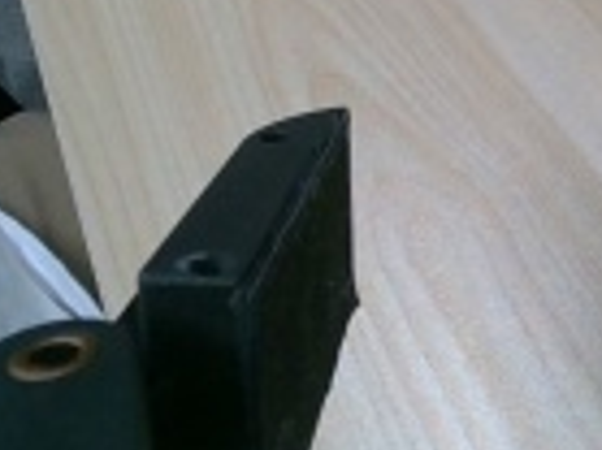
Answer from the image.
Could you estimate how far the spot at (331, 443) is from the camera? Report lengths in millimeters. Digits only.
179
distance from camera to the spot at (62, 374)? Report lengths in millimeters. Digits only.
73
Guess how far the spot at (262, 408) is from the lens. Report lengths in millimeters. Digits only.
77
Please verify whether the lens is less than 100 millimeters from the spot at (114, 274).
nope
